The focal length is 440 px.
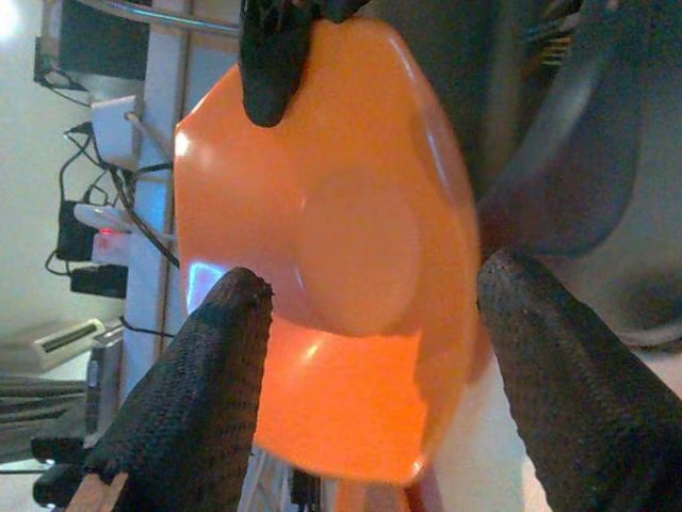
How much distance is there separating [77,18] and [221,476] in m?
0.692

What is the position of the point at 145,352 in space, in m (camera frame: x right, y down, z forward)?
(-0.237, 0.114, 0.505)

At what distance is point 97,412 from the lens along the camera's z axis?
0.463 meters

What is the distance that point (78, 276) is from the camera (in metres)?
0.546

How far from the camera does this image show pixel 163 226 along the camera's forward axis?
501 mm

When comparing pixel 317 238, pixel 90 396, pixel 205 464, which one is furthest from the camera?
pixel 90 396

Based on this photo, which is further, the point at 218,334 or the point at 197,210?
the point at 197,210

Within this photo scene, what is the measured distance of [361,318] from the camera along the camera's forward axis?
22.8 cm

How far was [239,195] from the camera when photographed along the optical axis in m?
0.252

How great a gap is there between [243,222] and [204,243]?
0.097 feet

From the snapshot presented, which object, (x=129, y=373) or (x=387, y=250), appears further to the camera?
(x=129, y=373)

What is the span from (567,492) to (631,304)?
0.045 m

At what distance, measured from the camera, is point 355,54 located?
0.560 feet

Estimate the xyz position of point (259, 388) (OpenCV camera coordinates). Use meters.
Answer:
(-0.018, 0.028, 0.091)

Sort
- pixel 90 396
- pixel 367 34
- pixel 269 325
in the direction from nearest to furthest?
pixel 269 325, pixel 367 34, pixel 90 396

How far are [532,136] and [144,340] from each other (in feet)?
1.613

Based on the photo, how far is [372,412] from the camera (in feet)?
0.635

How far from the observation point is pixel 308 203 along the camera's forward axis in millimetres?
236

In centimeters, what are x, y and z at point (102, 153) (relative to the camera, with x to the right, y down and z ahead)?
(-27.2, -11.7, 47.4)

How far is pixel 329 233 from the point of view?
231 mm

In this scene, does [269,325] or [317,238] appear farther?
[317,238]

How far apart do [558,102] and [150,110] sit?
0.482 meters
